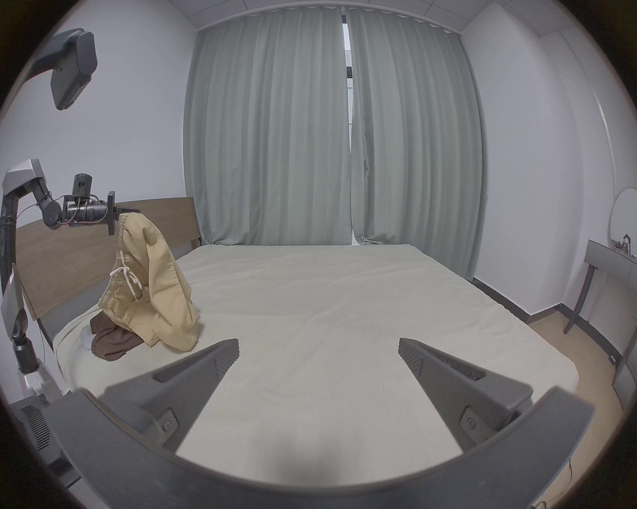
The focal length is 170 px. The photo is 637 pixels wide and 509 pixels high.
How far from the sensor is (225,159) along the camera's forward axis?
1.257 meters

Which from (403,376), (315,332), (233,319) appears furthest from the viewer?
(233,319)

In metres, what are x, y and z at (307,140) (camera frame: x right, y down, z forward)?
(-0.087, -0.914, 1.215)

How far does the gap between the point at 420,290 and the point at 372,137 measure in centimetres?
117.2

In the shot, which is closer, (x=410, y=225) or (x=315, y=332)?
(x=315, y=332)

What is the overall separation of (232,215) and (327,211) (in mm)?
849

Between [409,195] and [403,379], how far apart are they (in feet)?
4.622

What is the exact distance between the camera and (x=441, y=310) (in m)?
0.532

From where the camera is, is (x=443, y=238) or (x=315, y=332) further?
(x=443, y=238)

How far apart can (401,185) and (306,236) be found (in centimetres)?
90.7

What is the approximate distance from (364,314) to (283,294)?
0.333 m

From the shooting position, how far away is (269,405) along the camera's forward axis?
0.270 meters

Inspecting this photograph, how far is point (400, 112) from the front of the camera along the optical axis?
1.056 m

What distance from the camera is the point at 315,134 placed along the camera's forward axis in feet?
3.902

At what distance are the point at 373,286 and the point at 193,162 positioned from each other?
174.4cm

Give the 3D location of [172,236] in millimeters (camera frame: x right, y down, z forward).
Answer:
(-1171, -153, 1121)

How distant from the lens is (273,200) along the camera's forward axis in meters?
1.389

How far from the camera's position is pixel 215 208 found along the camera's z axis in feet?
4.614

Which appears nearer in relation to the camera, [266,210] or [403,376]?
[403,376]

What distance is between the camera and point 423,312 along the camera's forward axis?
0.533 metres

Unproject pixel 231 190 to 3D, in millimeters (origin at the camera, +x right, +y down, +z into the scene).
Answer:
(-751, -561, 1352)

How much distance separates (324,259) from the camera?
1.110m

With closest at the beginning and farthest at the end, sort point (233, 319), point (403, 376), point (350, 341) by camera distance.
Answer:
1. point (403, 376)
2. point (350, 341)
3. point (233, 319)
